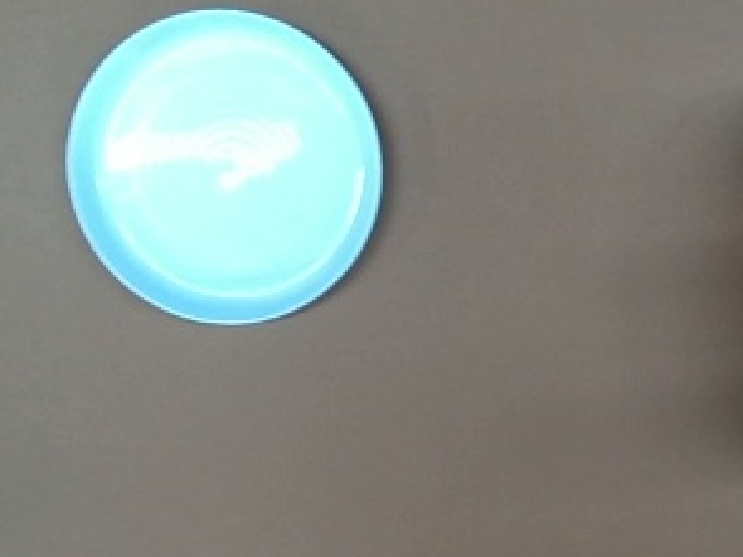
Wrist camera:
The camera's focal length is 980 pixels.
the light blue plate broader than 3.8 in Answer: yes
